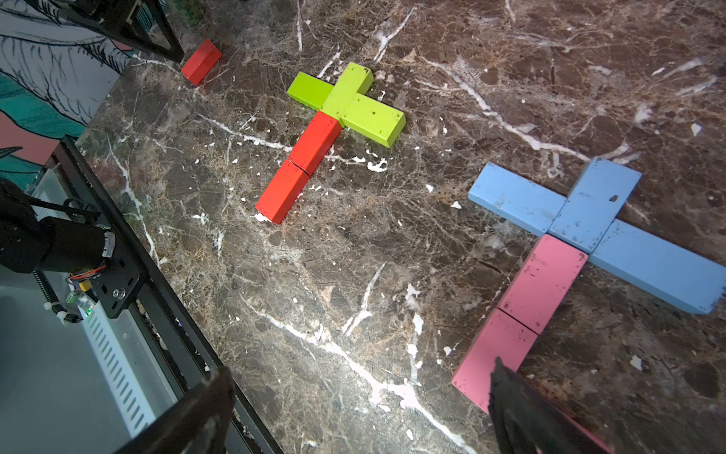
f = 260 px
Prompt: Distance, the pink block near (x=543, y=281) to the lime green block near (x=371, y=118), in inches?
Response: 7.7 in

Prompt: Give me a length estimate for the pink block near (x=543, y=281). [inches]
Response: 2.4 in

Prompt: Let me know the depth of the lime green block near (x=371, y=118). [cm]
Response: 25.4 cm

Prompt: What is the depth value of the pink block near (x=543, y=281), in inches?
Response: 7.0 in

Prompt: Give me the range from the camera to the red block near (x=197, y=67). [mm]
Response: 373 mm

